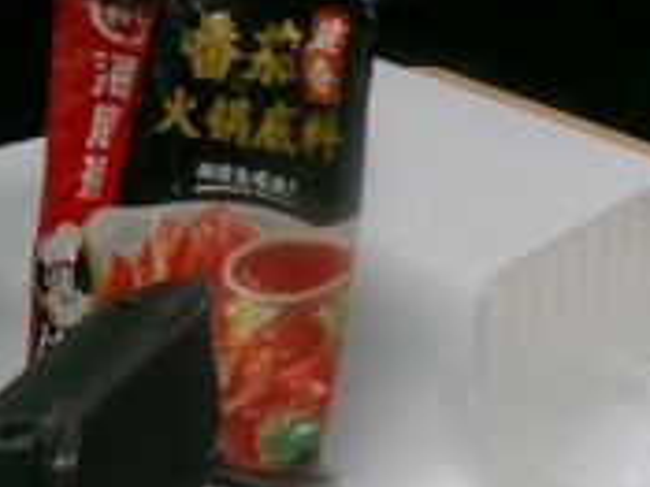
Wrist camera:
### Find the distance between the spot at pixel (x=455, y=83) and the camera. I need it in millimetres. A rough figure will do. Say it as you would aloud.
Seven hundred forty-five millimetres.

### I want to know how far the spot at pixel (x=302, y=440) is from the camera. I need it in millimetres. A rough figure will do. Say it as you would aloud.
Two hundred eighty-six millimetres.

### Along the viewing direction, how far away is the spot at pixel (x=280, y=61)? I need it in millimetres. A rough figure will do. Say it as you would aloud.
Two hundred ninety-one millimetres.

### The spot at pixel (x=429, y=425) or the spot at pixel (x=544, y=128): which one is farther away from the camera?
The spot at pixel (x=544, y=128).

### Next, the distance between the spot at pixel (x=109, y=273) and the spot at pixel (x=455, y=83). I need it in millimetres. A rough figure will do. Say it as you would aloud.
Four hundred ninety-one millimetres.

